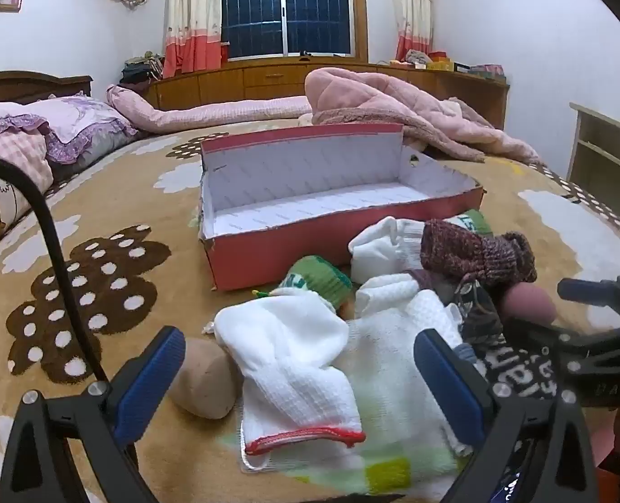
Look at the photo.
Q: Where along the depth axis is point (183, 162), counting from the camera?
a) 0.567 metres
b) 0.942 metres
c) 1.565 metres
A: a
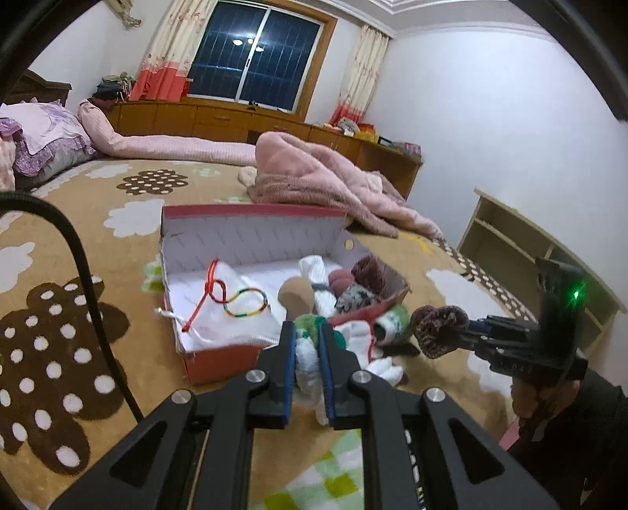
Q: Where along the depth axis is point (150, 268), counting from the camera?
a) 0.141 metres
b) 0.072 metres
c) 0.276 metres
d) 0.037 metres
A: c
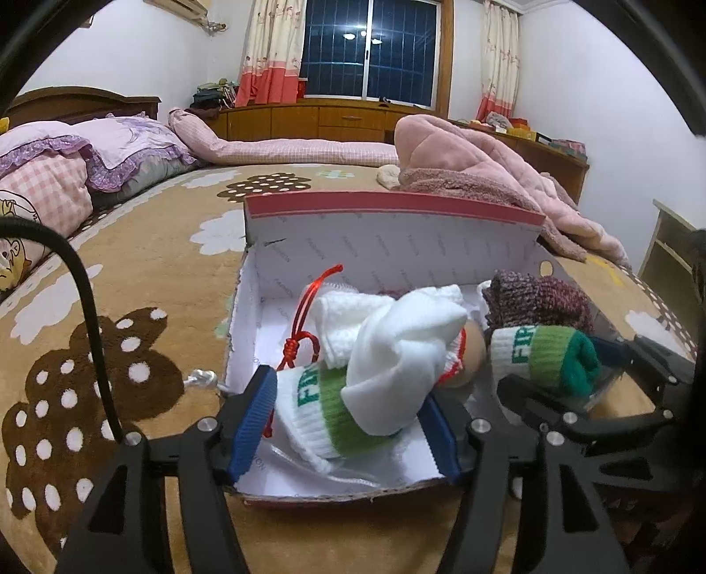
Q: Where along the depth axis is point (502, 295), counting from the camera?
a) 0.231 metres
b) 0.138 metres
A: b
